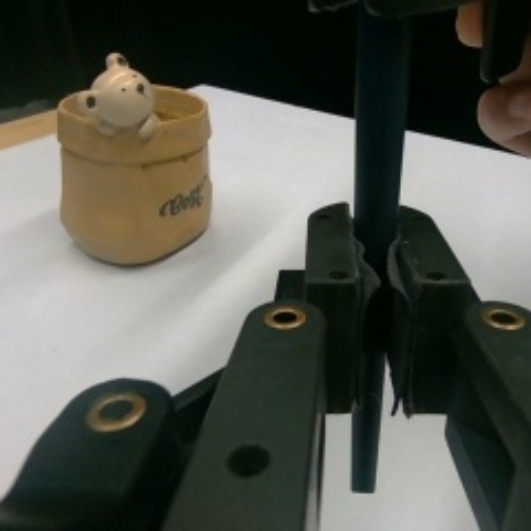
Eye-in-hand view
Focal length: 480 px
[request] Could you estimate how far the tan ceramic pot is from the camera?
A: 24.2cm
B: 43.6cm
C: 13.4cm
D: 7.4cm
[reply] A
